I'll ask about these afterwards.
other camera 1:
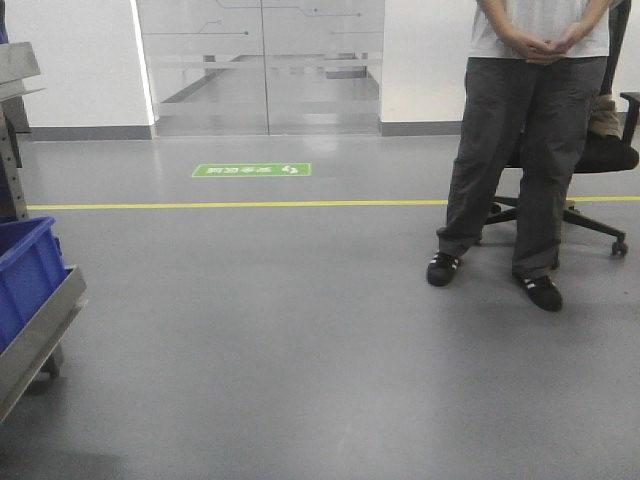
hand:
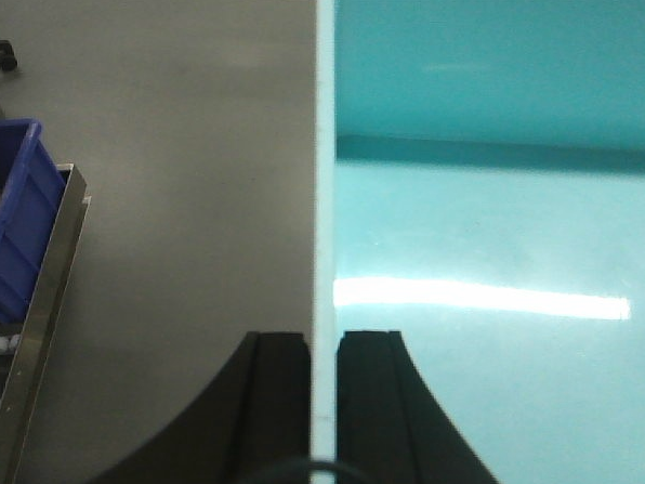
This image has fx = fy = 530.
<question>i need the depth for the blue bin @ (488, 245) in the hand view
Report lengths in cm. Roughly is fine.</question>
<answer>23 centimeters</answer>
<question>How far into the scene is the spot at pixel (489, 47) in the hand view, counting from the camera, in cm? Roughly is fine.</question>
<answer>25 centimeters</answer>
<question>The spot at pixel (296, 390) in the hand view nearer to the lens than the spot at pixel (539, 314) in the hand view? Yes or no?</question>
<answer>yes</answer>
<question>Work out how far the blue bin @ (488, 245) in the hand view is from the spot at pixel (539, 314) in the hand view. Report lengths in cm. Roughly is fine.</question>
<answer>3 centimeters</answer>
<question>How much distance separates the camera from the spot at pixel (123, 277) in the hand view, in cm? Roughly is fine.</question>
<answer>126 centimeters</answer>
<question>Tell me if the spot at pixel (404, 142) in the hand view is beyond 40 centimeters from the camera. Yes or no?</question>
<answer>no</answer>
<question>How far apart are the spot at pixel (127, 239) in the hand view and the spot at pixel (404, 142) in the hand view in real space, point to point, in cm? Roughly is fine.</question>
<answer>125 centimeters</answer>
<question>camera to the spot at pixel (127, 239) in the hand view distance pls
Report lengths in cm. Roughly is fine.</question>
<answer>140 centimeters</answer>
